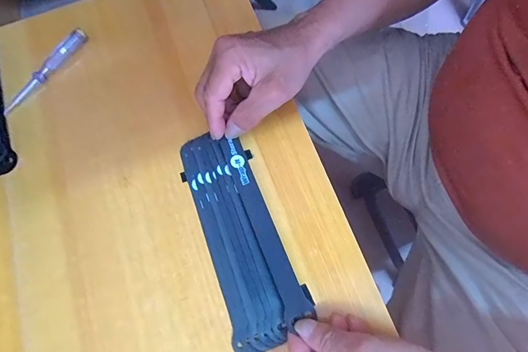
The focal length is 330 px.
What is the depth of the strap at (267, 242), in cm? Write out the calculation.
Edges: (234, 139), (302, 319)
True span ≈ 17.4 cm
Span in pixels = √((302 - 234)² + (319 - 139)²) = 192 px
Depth = focal length · true span / span in pixels = 330 · 17.4 / 192 = 29.9 cm
